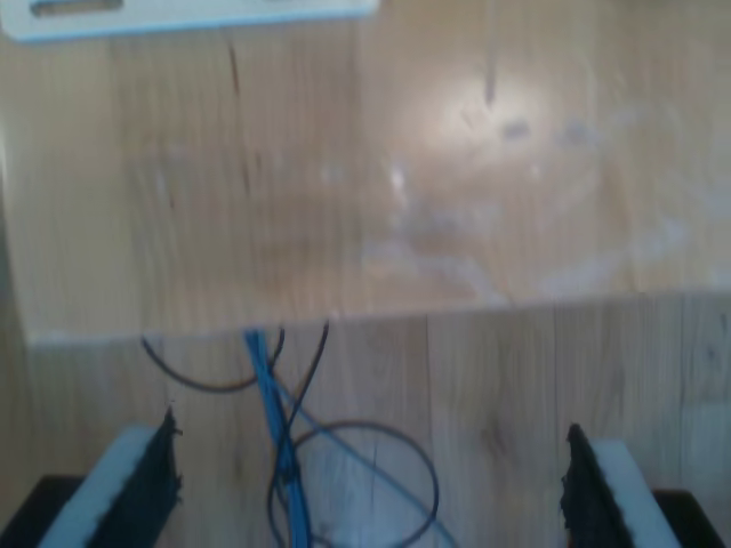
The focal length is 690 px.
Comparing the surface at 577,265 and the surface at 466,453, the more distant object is the surface at 466,453.
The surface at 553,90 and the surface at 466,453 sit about 437 mm from each other.
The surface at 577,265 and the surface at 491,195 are 47 mm apart.
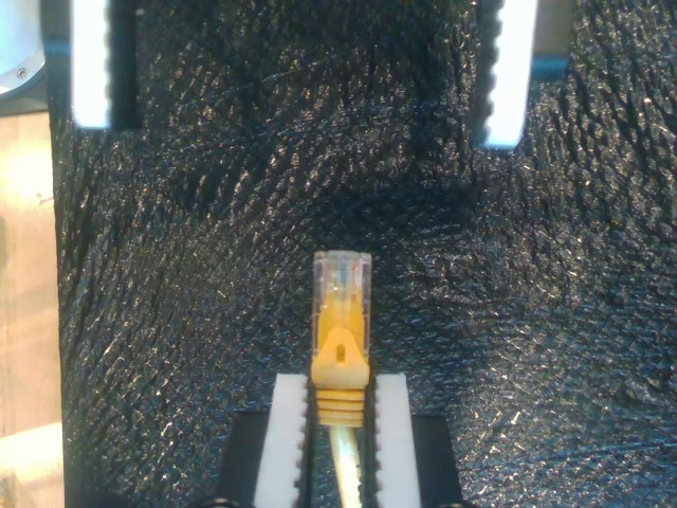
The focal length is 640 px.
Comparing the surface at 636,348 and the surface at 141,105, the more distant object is the surface at 141,105.
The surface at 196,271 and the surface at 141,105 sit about 118 mm from each other.
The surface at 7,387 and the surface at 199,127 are 277 mm apart.
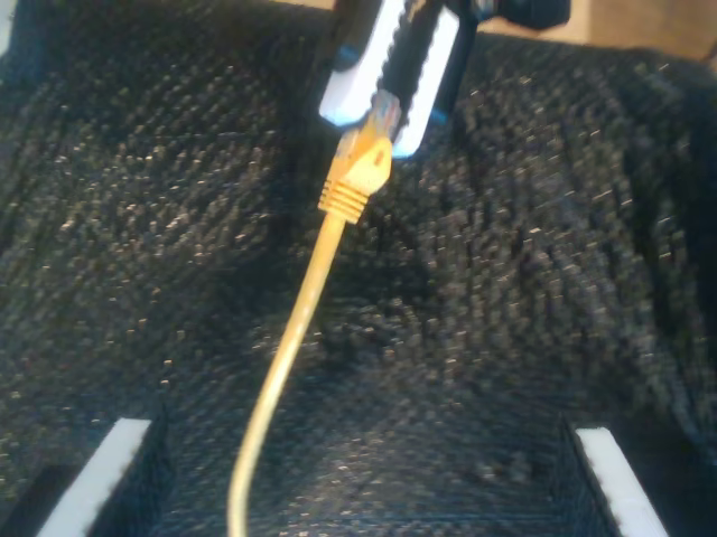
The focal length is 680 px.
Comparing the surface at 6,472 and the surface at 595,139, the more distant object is the surface at 595,139.
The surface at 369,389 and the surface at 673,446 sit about 216 mm from each other.
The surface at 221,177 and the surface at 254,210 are 33 mm apart.
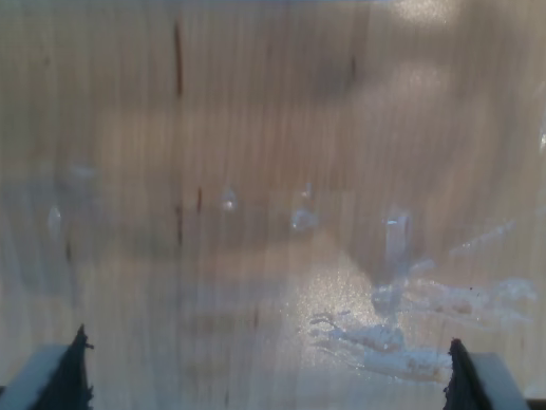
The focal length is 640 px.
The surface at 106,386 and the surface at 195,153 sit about 79 mm from each other.
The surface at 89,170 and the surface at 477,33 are 115 mm apart.
